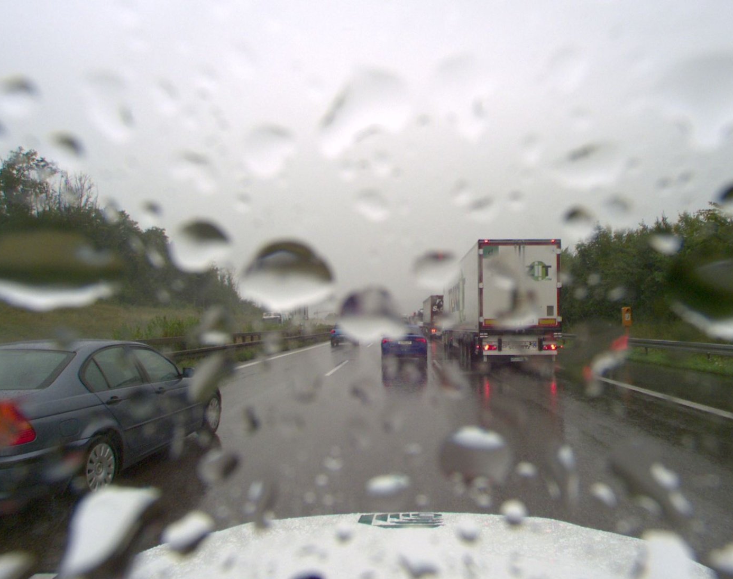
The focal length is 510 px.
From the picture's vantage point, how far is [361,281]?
1680 inches

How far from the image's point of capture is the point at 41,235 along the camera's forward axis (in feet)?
248

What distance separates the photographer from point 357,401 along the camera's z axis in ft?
31.8

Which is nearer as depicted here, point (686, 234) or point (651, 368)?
point (651, 368)

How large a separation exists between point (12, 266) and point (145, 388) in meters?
77.5

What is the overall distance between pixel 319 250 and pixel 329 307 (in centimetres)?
469

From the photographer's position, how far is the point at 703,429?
6.67 m

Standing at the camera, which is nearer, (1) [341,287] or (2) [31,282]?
(1) [341,287]

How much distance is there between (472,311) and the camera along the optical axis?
1593 cm

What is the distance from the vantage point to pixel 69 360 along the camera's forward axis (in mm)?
4441

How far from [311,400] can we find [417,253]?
1565 cm

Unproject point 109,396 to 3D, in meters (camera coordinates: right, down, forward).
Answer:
(-2.29, 0.96, 4.69)

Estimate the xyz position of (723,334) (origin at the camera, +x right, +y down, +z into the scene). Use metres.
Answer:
(14.23, 1.80, 19.53)

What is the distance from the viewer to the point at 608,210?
15.1 metres

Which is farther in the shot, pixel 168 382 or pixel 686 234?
pixel 686 234

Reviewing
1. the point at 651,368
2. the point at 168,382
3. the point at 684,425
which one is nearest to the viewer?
the point at 168,382

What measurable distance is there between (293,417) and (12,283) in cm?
4962

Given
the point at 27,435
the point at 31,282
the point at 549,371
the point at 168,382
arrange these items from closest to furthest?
1. the point at 27,435
2. the point at 168,382
3. the point at 549,371
4. the point at 31,282

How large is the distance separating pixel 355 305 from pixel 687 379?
2897cm

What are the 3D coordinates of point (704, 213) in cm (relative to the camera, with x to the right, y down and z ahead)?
(1520, -334, 2239)

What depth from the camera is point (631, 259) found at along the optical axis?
28.9m

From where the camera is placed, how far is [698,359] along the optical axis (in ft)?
55.1

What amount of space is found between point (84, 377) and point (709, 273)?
70.8 feet
